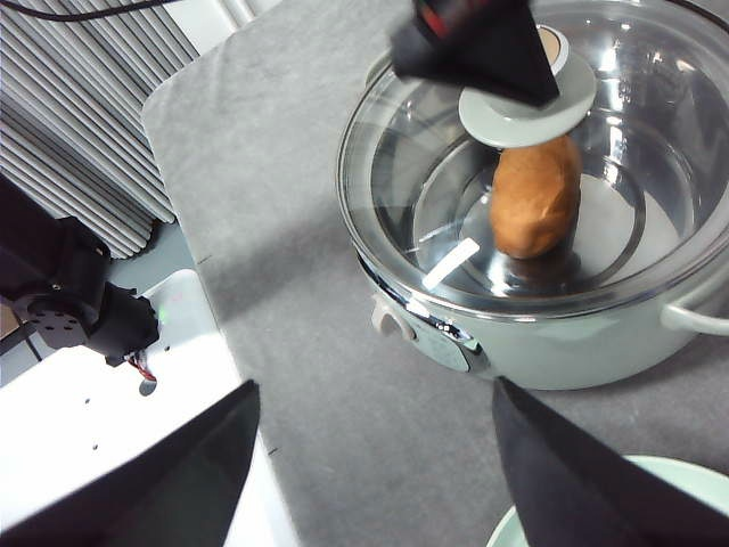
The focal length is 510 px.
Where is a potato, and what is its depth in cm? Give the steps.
Location: (535, 193)
Opposite edges: (492, 193), (577, 200)
Size in the image = sqrt((577 - 492)^2 + (200 - 193)^2) = 85 px
True size: about 5.4 cm
Depth = focal length * true size / size in the image = 510 * 5.4 / 85 = 32.4 cm
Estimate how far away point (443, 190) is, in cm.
41.9
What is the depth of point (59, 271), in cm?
40.6
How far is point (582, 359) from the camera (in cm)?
28.5
